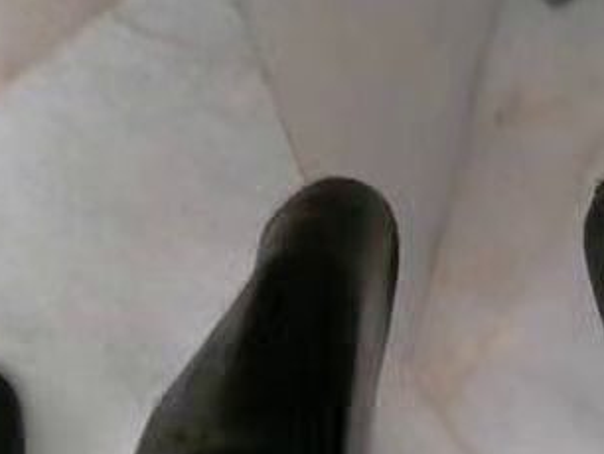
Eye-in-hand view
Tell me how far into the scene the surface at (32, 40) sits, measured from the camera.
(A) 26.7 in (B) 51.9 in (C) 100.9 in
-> A
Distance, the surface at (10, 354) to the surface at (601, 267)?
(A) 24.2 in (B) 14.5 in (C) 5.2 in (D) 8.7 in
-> A
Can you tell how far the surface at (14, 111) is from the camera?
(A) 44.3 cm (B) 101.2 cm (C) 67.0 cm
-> C
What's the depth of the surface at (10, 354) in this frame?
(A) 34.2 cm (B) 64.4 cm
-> B
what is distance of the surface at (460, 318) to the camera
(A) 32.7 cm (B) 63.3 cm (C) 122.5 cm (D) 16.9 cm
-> B
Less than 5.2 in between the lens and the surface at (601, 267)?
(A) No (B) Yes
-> B
